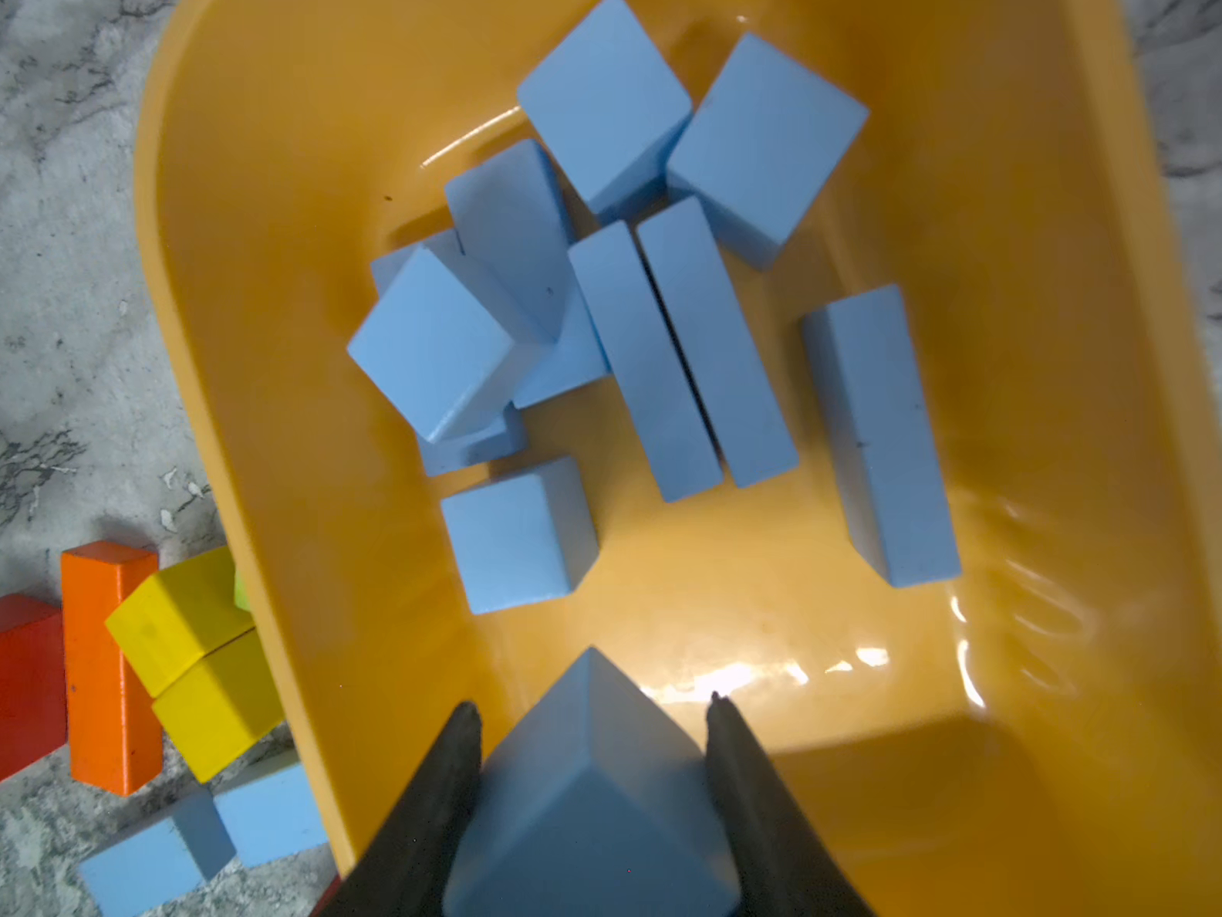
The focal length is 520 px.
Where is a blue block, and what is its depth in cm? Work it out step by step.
Location: (776, 123)
Opposite edges: (697, 112), (818, 192)
Span in pixels = sqrt((818 - 697)^2 + (192 - 112)^2) = 145 px
Actual span: about 3.0 cm
Distance from the camera = focal length * actual span / span in pixels = 520 * 3.0 / 145 = 10.8 cm
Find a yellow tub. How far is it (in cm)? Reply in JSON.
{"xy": [1023, 738], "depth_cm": 13.4}
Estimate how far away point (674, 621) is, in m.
0.156
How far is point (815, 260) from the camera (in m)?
0.137
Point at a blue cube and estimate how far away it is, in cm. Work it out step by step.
Location: (606, 101)
Opposite edges: (551, 151), (670, 71)
Span in pixels = sqrt((670 - 551)^2 + (151 - 71)^2) = 143 px
Actual span: about 3.0 cm
Distance from the camera = focal length * actual span / span in pixels = 520 * 3.0 / 143 = 10.9 cm
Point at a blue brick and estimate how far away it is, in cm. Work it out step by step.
Location: (606, 258)
Opposite edges: (614, 374), (676, 350)
Span in pixels = sqrt((676 - 614)^2 + (374 - 350)^2) = 66 px
Actual span: about 1.5 cm
Distance from the camera = focal length * actual span / span in pixels = 520 * 1.5 / 66 = 11.8 cm
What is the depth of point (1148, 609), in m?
0.086
